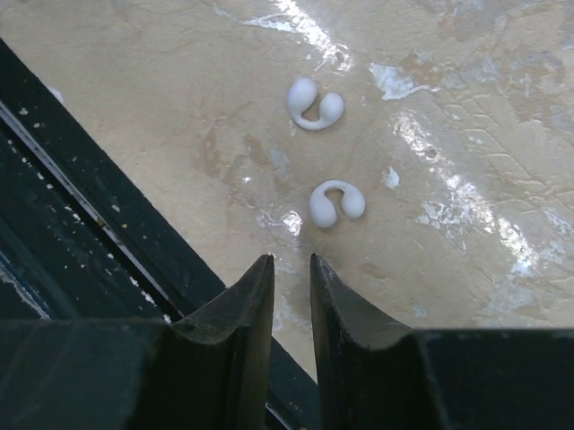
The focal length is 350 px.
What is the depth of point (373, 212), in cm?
18.2
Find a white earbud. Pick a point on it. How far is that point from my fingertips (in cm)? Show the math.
Where the fingertips would meet: pixel (290, 263), depth ≈ 14.9 cm
White earbud: pixel (301, 96), depth ≈ 17.1 cm
Ahead = object depth - fingertip depth = 17.1 - 14.9 = 2.2 cm
Right of the fingertips ≈ 0.5 cm
Down from the fingertips ≈ -7.8 cm
Straight-line distance = √(ahead² + right² + down²) = √(2.2² + 0.5² + (-7.8)²) = 8.1 cm
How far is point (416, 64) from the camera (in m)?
0.170
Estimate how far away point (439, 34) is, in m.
0.166
